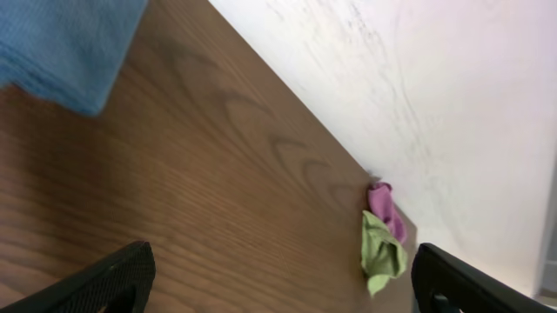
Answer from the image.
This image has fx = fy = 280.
can u tell if the blue cloth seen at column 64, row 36 is left or right of gripper -> Left.
camera to the blue cloth distance pls
Roughly is fine. Write numbers in words. -> One hundred sixty-one millimetres.
